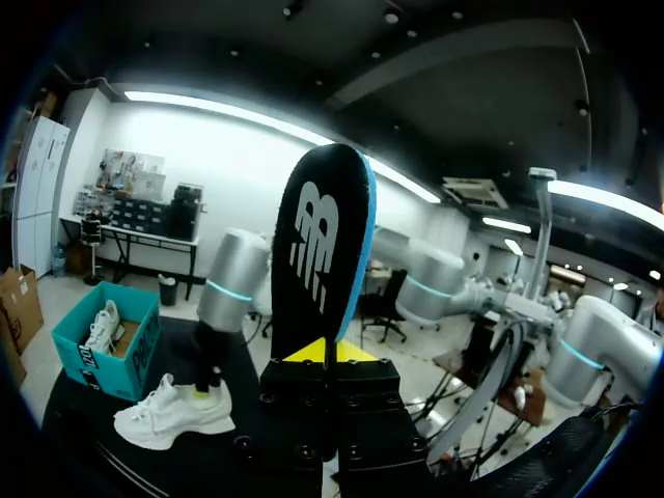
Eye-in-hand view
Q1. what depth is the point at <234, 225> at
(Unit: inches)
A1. 111.7

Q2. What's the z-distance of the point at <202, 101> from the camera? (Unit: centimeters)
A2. 182.7

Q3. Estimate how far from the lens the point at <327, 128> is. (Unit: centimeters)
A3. 286.4

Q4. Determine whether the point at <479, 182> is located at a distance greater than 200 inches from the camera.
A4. no

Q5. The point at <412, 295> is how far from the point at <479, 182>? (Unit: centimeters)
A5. 324.4

